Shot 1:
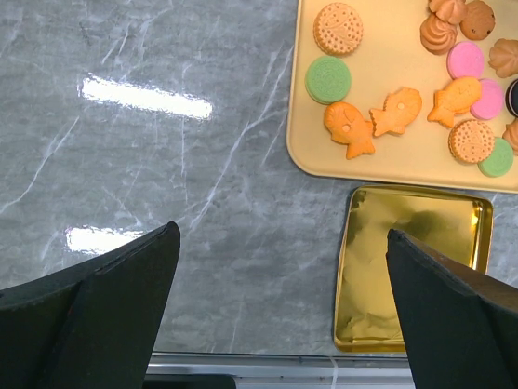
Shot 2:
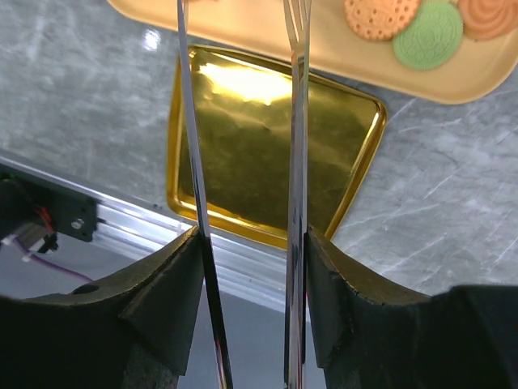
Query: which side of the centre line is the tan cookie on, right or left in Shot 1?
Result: Right
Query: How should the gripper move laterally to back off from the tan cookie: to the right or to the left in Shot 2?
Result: Left
